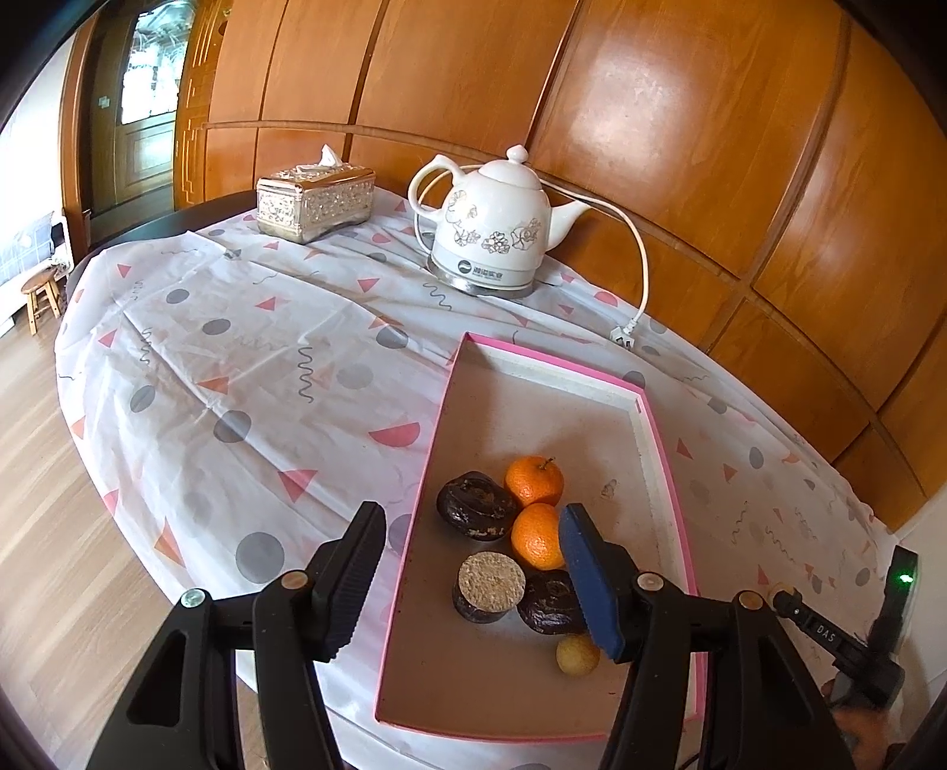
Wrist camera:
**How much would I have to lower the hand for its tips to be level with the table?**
8.8 cm

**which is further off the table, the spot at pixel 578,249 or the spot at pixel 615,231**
The spot at pixel 615,231

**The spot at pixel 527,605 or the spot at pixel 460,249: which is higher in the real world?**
The spot at pixel 460,249

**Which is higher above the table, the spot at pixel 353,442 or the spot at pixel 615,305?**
The spot at pixel 615,305

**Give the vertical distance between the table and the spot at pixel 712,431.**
0.0 cm

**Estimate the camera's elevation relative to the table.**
20.2 cm

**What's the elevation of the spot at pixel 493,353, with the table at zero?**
1.6 cm

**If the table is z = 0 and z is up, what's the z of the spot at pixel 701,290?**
10.4 cm

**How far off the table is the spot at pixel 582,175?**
17.8 cm

